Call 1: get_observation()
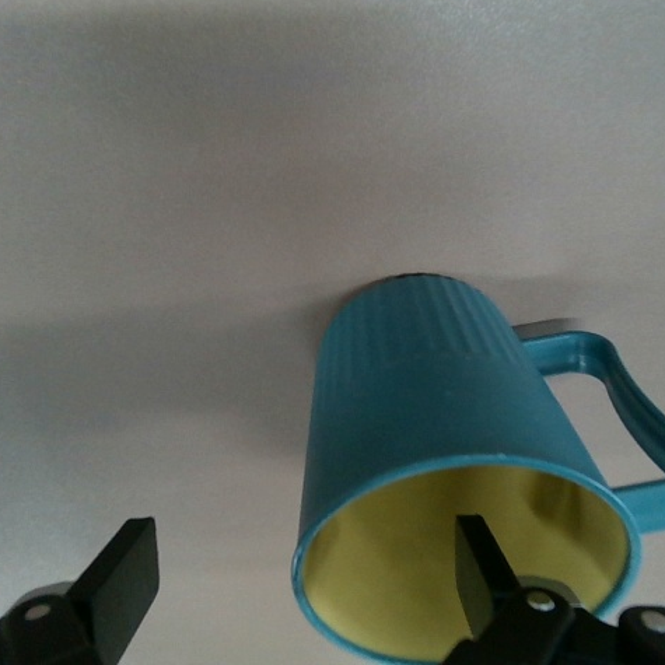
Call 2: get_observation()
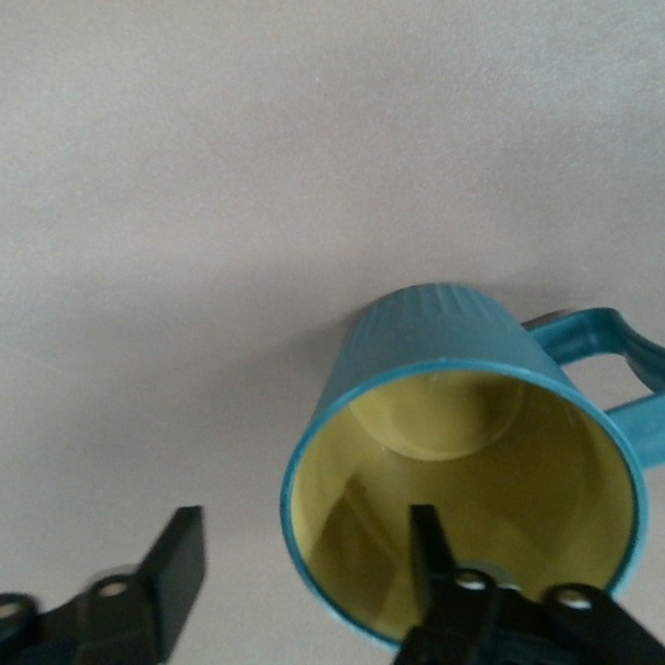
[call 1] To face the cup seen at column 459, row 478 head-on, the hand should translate 5 cm to the right and 0 cm up.
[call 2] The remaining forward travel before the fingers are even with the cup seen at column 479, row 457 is 4 cm.
